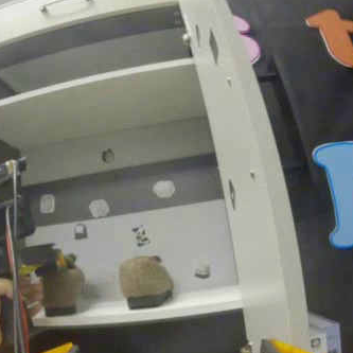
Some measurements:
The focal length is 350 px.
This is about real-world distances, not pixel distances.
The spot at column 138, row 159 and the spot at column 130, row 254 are 26.0 cm apart.
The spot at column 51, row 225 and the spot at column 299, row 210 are 63.0 cm apart.
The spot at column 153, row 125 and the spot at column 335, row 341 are 67.6 cm apart.
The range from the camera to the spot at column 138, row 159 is 82.0 cm.
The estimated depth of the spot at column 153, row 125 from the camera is 84.1 cm.
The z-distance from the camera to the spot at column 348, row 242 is 80.8 cm.
